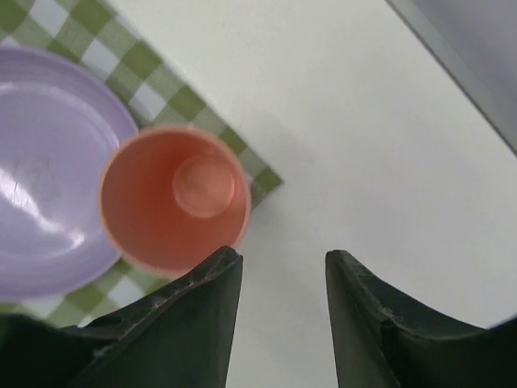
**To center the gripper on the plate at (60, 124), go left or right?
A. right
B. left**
B.

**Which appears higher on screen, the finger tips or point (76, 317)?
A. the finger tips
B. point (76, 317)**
A.

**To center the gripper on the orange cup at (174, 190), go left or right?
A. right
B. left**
B.

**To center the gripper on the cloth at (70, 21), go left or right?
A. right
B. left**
B.

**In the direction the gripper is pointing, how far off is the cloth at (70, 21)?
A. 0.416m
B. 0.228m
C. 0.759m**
B.

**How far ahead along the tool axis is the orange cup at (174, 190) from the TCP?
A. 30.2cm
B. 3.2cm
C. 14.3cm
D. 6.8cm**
C.

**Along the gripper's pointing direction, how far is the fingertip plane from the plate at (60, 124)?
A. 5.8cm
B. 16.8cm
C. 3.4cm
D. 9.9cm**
B.

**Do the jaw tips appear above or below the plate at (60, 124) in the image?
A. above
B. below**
B.

